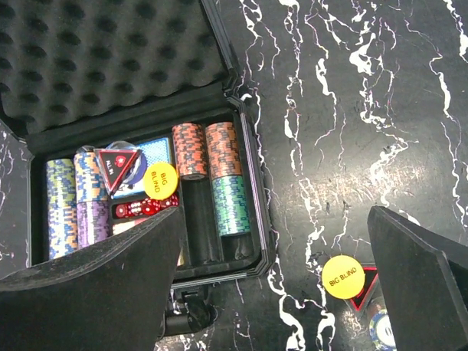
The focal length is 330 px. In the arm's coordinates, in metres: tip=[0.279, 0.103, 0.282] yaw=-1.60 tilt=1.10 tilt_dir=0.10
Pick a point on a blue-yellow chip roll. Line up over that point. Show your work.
Blue-yellow chip roll: pixel (59, 167)
Going straight down, the gripper lands at: (324, 228)
Error right in the picture ≈ -0.352 m
Error up in the picture ≈ 0.086 m
Picture right, in the arm's axes = (cos(yaw), sin(yaw)) = (cos(-1.60), sin(-1.60)) = (-0.029, -1.000)
Picture up, in the arm's axes = (-sin(yaw), cos(yaw)) = (1.000, -0.029)
Move = error right × picture right + error up × picture up = -0.352 × (-0.029, -1.000) + 0.086 × (1.000, -0.029) = (0.096, 0.350) m
Goal = tip + move = (0.279, 0.103) + (0.096, 0.350) = (0.375, 0.453) m
Length of the move = √(0.096² + 0.350²) = 0.363 m
Already lined up (within 0.02 m)? 0.363 ≥ 0.02, so no
